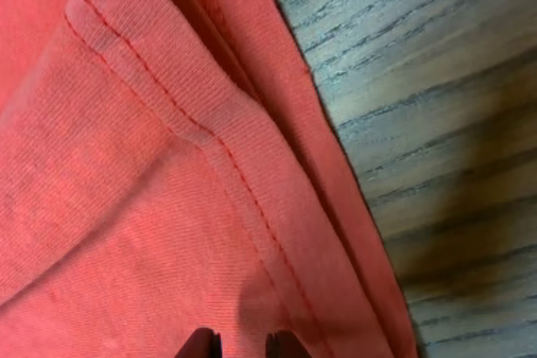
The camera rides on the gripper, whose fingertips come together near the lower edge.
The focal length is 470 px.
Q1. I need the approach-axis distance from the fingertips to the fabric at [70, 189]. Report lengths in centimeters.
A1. Approx. 3.0 centimeters.

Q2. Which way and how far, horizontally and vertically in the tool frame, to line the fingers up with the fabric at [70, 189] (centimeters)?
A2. Shift 4.1 centimeters to the left and 2.3 centimeters up.

